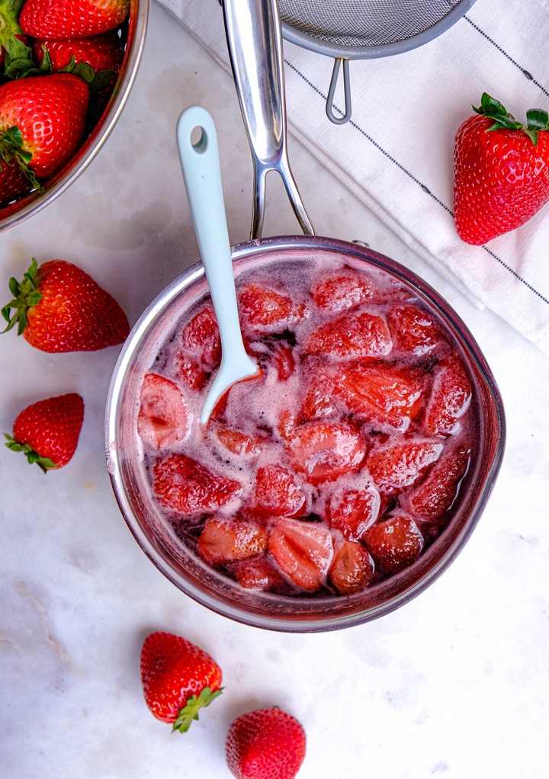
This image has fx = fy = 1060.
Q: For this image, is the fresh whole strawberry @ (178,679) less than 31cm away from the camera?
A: Nope.
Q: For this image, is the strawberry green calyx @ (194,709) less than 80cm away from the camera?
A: Yep.
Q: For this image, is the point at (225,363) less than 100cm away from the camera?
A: Yep.
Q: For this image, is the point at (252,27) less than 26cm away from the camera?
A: Nope.
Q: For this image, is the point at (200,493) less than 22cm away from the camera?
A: Nope.
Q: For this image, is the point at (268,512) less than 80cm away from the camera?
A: Yep.
